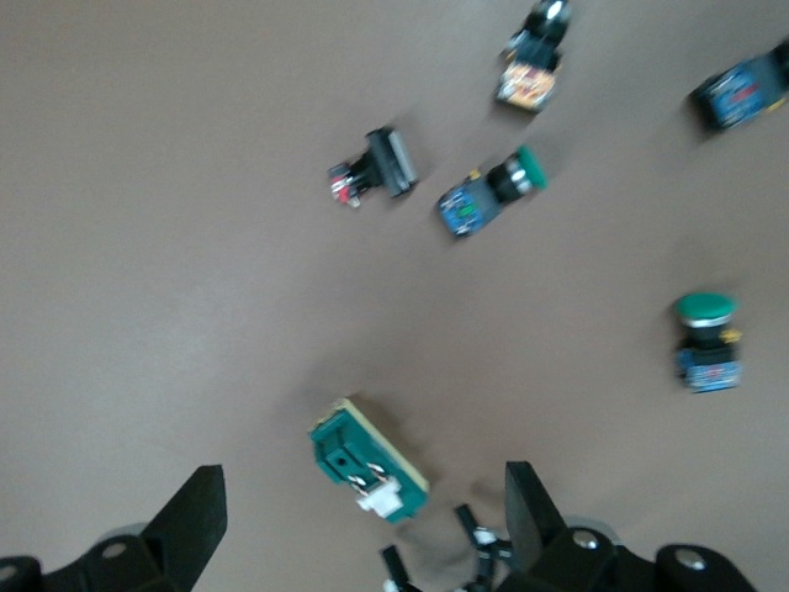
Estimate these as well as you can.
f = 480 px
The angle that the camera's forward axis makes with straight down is 18°.
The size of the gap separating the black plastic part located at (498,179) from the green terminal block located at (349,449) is 215 millimeters.
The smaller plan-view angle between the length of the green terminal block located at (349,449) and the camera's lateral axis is 49°.
